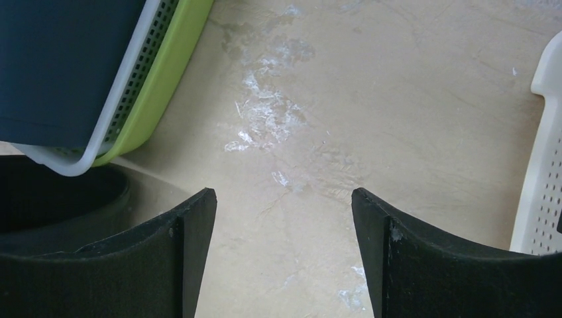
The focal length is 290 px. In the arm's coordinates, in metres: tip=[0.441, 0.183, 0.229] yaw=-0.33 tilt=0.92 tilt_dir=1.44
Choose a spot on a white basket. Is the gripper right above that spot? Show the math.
White basket: at (537, 238)
Spot straight below the gripper: (328, 175)
Offset right in the image ≈ 0.203 m
Offset up in the image ≈ -0.057 m
Image right, in the arm's axes = (cos(yaw), sin(yaw)) = (cos(-0.33), sin(-0.33)) = (0.946, -0.324)
Image up, in the arm's axes = (-sin(yaw), cos(yaw)) = (0.324, 0.946)
Move = offset right × image right + offset up × image up = 0.203 × (0.946, -0.324) + (-0.057) × (0.324, 0.946) = (0.174, -0.120) m
Target = tip + move = (0.441, 0.183) + (0.174, -0.120) = (0.615, 0.063) m
Distance to move = √(0.174² + (-0.120)²) = 0.211 m
Lined up (within 0.02 m)? 0.211 ≥ 0.02, so no
